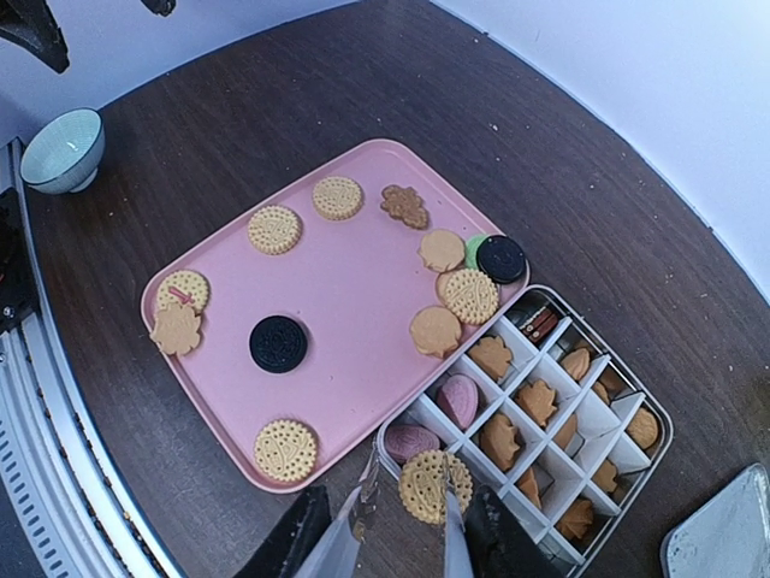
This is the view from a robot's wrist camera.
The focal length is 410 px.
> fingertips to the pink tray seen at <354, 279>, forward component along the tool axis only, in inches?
around 10.3 inches
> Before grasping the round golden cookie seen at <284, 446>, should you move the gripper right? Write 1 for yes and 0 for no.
0
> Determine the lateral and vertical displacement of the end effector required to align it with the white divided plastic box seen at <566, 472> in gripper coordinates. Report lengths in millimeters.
127 millimeters to the right, 144 millimeters down
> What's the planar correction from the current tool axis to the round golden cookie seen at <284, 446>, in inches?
3.1 inches to the left, 5.2 inches down
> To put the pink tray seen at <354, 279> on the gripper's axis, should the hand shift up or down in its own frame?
down
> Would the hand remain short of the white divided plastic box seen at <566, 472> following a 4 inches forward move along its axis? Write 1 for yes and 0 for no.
1
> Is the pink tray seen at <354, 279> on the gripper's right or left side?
left
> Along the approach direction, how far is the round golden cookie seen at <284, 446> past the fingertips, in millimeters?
around 143 millimeters
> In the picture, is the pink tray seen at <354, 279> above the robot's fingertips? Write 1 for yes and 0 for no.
1
